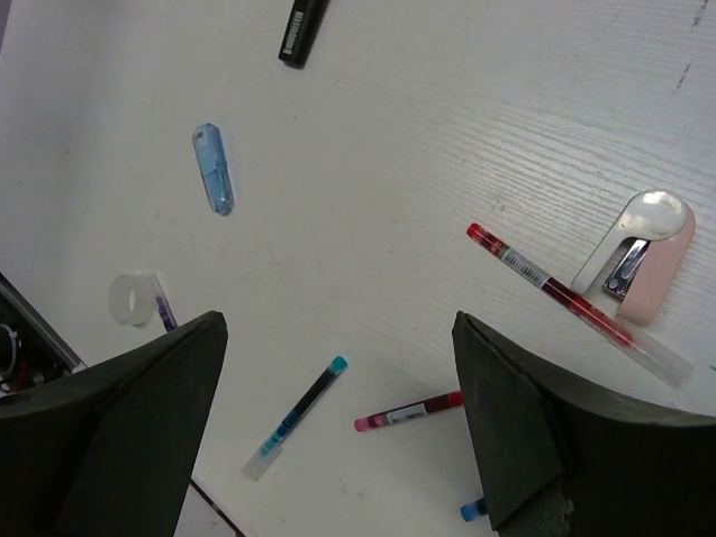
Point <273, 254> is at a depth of 37.1 cm.
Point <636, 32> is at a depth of 24.6 cm.
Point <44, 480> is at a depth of 6.4 cm.
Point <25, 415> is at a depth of 6.2 cm.
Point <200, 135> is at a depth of 40.3 cm.
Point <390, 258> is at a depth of 31.6 cm.
